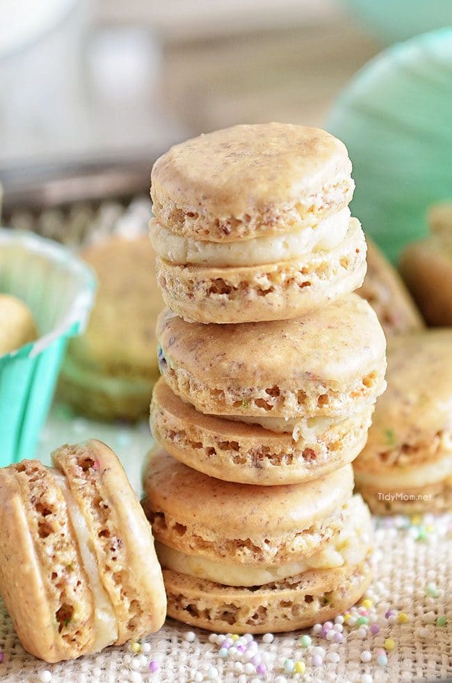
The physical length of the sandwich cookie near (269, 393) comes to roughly 4.6 cm.
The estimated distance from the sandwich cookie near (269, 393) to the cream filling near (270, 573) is 4.0 cm.
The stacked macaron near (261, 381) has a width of 4.4 cm.
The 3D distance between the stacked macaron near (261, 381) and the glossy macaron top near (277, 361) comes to 0.5 cm.
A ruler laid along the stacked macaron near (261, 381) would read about 9.8 cm.
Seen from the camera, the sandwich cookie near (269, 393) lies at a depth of 26.3 cm.
